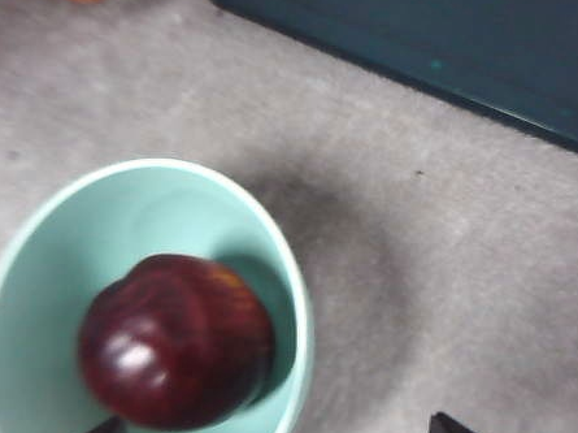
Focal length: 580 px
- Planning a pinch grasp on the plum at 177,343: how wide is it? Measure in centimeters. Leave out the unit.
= 6.0
